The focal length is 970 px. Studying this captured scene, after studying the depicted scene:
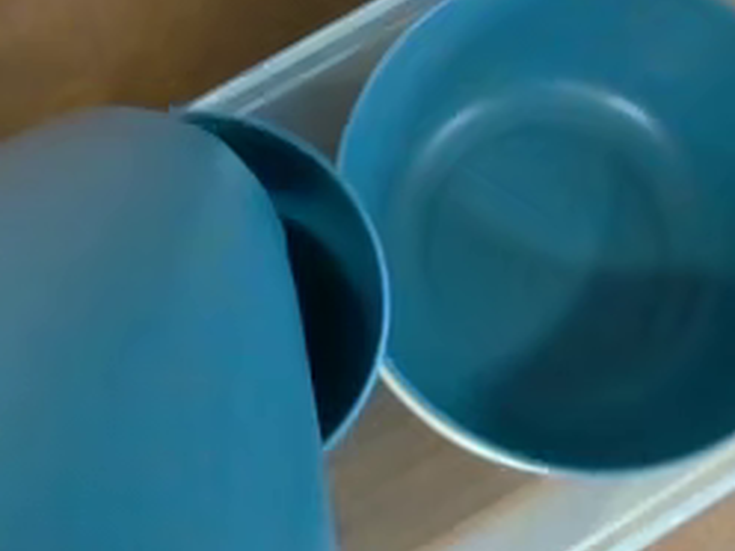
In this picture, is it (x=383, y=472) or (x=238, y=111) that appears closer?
(x=238, y=111)

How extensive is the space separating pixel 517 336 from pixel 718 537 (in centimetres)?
12.3

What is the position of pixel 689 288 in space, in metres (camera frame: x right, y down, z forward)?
(0.120, 0.005, 0.359)

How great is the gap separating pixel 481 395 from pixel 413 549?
73 millimetres

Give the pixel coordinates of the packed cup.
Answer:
[336, 288]

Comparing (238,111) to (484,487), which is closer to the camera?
(238,111)

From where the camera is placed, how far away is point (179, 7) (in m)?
0.411

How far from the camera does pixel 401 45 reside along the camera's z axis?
311mm

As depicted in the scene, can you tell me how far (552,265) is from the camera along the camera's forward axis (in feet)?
1.214

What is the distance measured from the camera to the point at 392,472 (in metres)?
0.383

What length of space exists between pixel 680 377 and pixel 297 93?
6.53 inches

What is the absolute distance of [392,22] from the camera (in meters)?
0.310

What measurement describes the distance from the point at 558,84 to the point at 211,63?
0.144 m

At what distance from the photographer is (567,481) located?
386 millimetres

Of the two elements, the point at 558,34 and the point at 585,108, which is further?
the point at 585,108

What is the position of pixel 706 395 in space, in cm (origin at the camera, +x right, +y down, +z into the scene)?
(11.3, 4.0, 32.1)

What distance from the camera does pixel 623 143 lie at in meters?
0.373

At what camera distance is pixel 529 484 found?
385 millimetres
